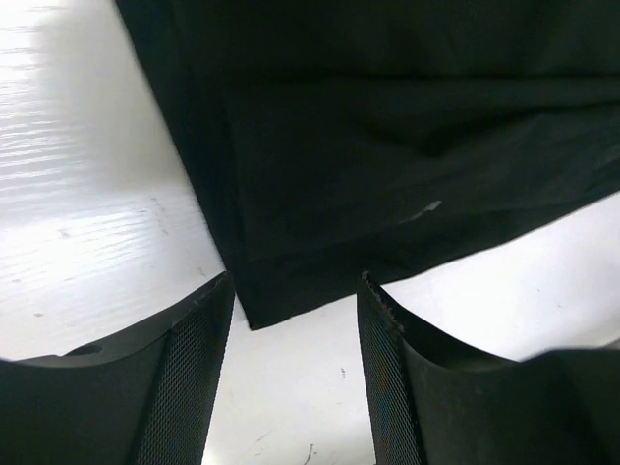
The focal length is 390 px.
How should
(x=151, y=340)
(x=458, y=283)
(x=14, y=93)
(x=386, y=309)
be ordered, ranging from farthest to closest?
(x=458, y=283), (x=14, y=93), (x=386, y=309), (x=151, y=340)

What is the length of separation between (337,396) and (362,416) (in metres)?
0.050

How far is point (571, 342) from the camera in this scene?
1.435ft

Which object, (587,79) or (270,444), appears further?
(270,444)

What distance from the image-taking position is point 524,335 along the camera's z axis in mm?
378

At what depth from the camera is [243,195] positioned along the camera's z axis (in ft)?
0.592

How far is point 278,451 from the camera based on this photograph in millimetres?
304

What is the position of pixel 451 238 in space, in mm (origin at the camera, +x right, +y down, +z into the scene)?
(91, 4, 248)

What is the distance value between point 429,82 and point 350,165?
5.4cm

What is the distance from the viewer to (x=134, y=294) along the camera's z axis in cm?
18.7

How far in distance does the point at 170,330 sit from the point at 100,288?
11.2cm

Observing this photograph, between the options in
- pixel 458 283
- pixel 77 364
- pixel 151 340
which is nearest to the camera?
pixel 77 364

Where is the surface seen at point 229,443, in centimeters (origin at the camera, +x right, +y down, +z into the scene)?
(-5.8, 15.1, 27.3)

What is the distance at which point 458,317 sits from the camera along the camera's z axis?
1.024ft

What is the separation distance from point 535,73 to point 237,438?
29.9 centimetres

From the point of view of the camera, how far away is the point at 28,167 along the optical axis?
144 millimetres

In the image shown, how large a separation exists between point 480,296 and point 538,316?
0.107 metres

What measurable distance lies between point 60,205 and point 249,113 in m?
0.086

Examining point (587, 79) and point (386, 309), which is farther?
point (587, 79)

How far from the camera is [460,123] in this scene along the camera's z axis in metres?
0.200

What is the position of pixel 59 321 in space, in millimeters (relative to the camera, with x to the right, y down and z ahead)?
(-117, 42, 178)

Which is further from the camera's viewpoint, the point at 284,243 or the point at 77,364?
the point at 284,243

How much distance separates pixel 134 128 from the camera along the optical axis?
152 mm
